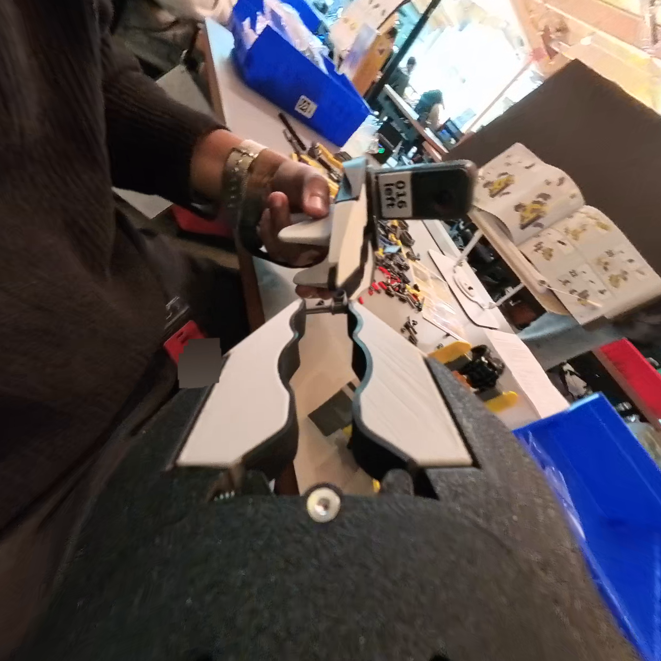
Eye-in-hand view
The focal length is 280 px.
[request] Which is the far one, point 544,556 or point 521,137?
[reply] point 521,137
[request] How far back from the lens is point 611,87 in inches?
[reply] 19.9 in
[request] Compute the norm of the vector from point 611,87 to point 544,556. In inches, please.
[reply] 32.2 in
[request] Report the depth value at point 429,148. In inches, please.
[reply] 96.1 in
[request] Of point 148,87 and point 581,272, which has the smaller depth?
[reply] point 148,87
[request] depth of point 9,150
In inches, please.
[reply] 4.8 in
